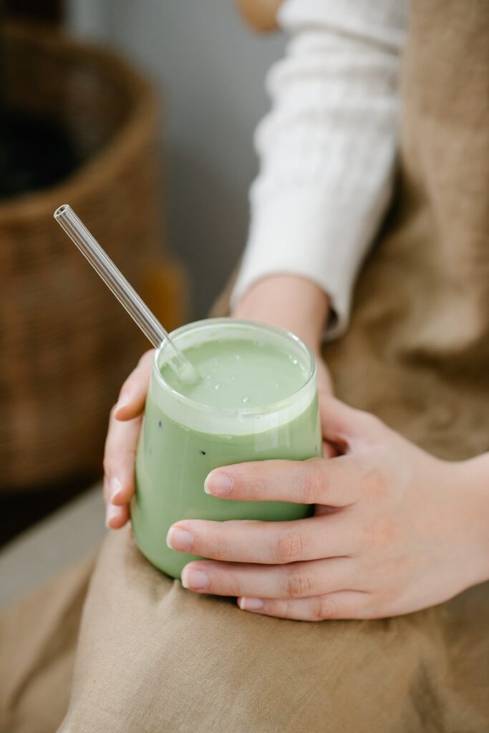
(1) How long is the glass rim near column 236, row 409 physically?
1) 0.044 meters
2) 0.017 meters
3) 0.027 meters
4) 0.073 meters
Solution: 4) 0.073 meters
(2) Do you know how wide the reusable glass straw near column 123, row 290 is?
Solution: 0.008 meters
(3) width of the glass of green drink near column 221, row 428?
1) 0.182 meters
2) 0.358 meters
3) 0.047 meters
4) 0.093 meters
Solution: 4) 0.093 meters
